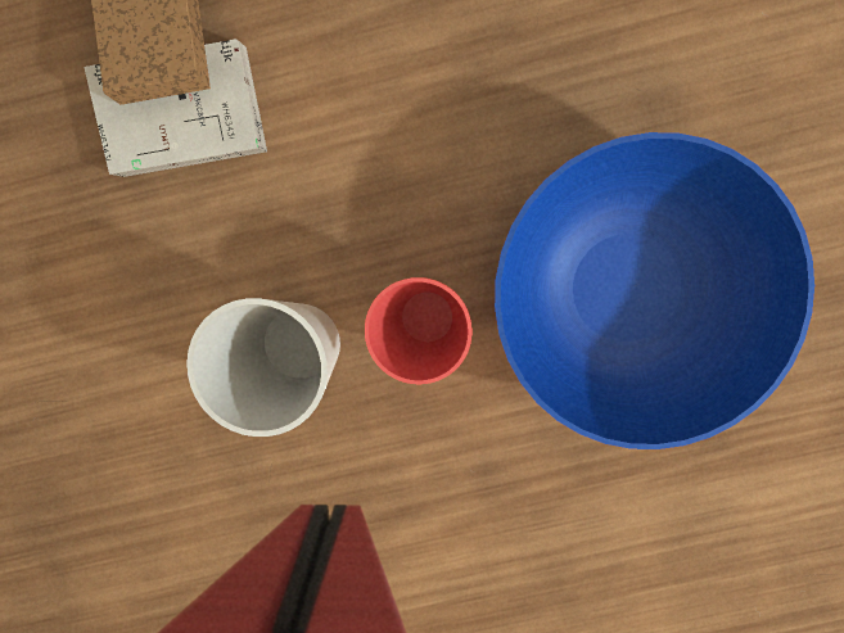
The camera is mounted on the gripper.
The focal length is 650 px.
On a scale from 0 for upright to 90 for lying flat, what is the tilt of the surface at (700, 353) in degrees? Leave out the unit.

45

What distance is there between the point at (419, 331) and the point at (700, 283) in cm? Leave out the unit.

17.4

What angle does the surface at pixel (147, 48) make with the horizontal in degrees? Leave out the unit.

11

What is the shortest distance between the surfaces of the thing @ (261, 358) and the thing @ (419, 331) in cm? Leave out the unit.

2.0

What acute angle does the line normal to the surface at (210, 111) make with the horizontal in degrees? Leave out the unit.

90

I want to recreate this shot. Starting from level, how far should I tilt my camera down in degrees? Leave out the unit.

82

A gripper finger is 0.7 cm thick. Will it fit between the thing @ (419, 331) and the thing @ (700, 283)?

yes

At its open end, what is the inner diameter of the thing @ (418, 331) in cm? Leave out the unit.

5.2

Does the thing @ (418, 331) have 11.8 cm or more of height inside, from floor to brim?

no

